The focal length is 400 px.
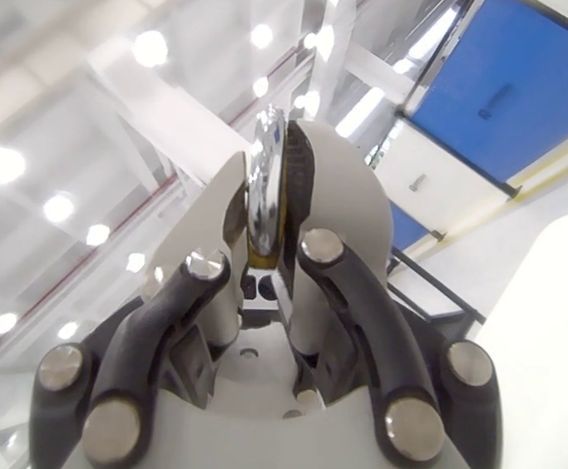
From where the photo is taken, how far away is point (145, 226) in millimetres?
5210

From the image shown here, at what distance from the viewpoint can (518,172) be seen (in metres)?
2.75

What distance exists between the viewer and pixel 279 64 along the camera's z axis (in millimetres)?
4945

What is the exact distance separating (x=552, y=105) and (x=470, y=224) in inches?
51.39

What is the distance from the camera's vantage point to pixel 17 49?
2.47 m

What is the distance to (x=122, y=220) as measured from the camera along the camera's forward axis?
504.1 centimetres

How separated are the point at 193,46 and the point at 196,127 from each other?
3.853 feet

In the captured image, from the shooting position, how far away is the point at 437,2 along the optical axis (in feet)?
18.68

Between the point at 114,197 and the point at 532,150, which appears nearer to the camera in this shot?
the point at 532,150

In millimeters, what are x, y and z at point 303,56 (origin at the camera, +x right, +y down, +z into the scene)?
(282, -2435, 5186)

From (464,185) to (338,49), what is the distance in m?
2.79

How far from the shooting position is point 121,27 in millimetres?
2541

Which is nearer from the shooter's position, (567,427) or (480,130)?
(567,427)

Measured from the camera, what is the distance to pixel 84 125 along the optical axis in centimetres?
347.6

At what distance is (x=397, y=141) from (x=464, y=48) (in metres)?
1.04

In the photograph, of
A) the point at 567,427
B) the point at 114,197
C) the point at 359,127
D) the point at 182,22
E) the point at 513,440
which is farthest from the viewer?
the point at 359,127

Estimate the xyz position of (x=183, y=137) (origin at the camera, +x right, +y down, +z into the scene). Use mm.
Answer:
(-768, -745, 3004)

